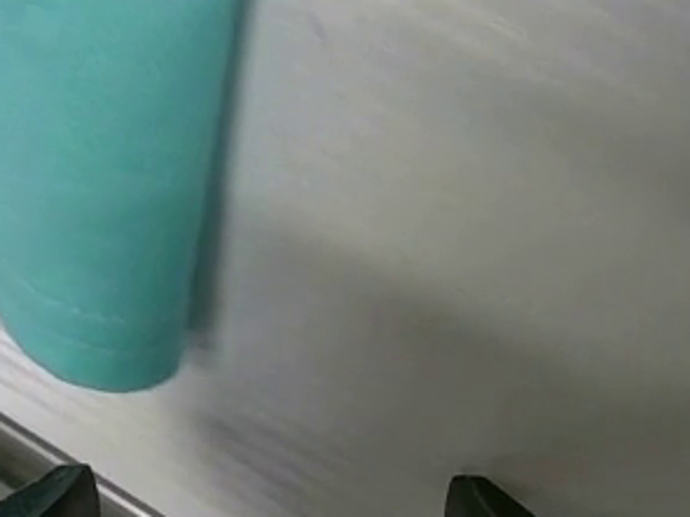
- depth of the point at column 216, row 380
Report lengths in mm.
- 165 mm.
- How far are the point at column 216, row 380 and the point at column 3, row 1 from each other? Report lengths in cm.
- 7.1 cm.
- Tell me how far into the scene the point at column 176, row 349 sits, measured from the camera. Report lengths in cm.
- 15.5 cm.
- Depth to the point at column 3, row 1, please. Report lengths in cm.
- 13.8 cm.
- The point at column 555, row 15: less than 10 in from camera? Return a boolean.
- True
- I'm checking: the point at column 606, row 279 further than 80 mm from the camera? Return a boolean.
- True
